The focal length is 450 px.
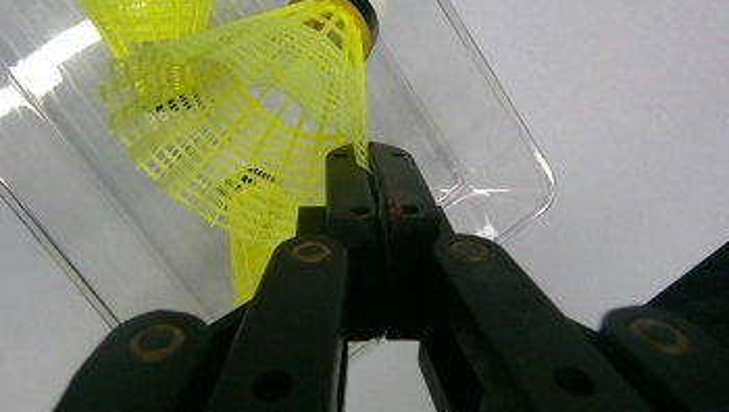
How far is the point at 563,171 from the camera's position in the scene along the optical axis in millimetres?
257

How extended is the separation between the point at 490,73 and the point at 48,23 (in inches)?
8.44

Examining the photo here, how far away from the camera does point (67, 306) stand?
0.21m

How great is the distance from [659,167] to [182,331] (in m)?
0.29

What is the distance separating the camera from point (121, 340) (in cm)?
5.8

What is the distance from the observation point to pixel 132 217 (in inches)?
8.36

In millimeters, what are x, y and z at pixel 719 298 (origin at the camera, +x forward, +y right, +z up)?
(364, 277, -73)

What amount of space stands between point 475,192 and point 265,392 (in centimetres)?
20.9

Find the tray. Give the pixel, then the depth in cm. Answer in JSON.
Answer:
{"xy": [503, 157], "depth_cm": 24.8}

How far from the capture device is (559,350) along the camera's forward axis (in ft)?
0.19

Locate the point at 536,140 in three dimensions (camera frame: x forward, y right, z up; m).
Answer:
(0.251, 0.093, 0.036)

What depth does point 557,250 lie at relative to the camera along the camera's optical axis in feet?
0.85

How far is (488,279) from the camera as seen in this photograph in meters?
0.07

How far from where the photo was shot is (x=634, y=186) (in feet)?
0.87

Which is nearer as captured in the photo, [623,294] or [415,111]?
[415,111]

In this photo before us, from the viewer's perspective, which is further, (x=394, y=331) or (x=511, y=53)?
(x=511, y=53)

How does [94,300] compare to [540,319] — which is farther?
[94,300]

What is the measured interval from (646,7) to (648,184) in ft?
0.32
